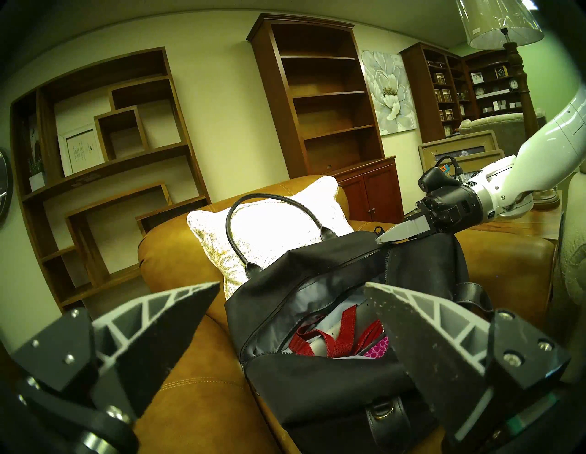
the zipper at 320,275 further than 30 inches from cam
no
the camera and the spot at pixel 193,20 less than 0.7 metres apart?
no
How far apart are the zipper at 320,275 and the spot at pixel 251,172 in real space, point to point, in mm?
1525 millimetres
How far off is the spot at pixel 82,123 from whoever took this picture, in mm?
1208 millimetres
